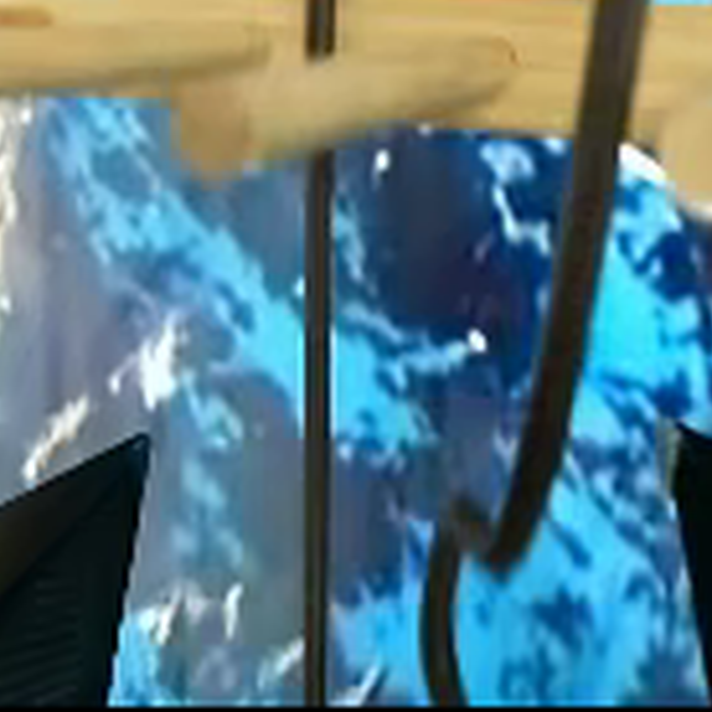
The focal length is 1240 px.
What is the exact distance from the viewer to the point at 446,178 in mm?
209

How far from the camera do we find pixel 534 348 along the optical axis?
209mm

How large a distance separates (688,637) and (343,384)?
73 mm

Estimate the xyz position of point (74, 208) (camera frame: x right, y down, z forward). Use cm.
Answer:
(-5.4, -2.8, 23.8)

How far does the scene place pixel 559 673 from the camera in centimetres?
22.2

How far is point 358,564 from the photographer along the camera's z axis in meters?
0.232

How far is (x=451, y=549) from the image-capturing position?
0.224 m

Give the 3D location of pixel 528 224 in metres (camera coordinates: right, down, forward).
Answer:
(0.029, -0.022, 0.206)

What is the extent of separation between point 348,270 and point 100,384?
0.059 m

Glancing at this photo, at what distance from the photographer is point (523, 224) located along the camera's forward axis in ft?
0.675

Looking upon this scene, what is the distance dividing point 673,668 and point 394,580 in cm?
5.1

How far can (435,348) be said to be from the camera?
0.711 feet

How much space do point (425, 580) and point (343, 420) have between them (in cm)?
3.3

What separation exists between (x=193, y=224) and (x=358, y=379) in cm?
4.2

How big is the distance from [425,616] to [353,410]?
4.0 centimetres

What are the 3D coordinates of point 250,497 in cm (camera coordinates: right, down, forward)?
(-2.0, 2.7, 23.8)

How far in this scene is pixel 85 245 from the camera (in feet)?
0.784

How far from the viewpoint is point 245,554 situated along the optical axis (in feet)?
0.790
